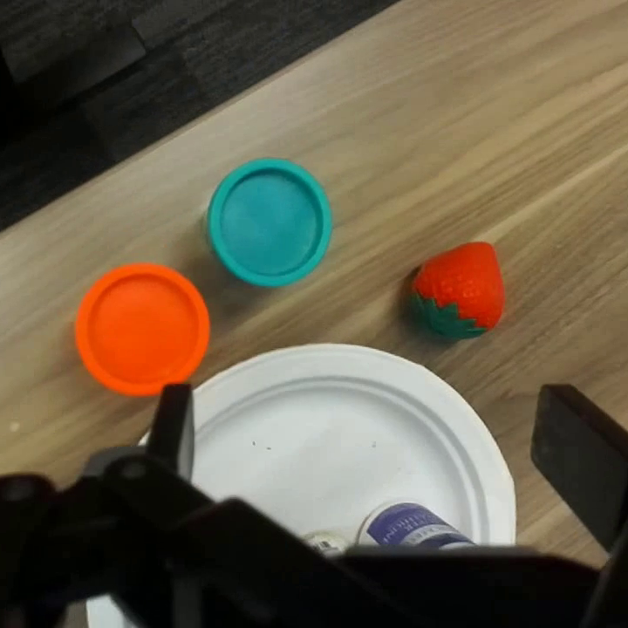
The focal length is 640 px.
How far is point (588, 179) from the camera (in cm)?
35.3
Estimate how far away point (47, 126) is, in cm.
128.8
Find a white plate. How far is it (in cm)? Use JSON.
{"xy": [337, 433], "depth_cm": 32.7}
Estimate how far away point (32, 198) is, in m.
1.295
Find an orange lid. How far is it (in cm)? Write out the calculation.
Pixel: (144, 312)
Edge pixels: (76, 329), (208, 329)
Apparent span = 208 - 76 = 132 px
Physical span ≈ 5.0 cm
Distance = focal length × physical span / apparent span = 640 × 5.0 / 132 = 24.2 cm
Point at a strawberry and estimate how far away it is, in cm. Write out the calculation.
Pixel: (458, 282)
Edge pixels: (415, 308), (502, 279)
Apparent span = √((502 - 415)² + (308 - 279)²) = 92 px
Physical span ≈ 4.2 cm
Distance = focal length × physical span / apparent span = 640 × 4.2 / 92 = 29.2 cm
